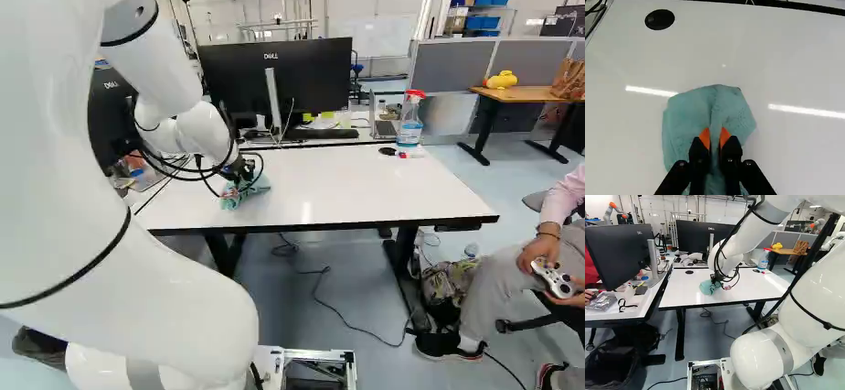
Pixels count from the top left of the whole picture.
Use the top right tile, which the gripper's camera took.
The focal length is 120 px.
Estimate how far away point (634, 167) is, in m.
0.21
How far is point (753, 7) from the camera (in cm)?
37.1
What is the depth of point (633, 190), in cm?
20.1
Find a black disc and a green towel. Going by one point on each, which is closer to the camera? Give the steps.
Black disc: at (659, 20), depth ≈ 34.8 cm
Green towel: at (686, 113), depth ≈ 18.6 cm
Comparison: 18.6 < 34.8
Closer to the camera: green towel
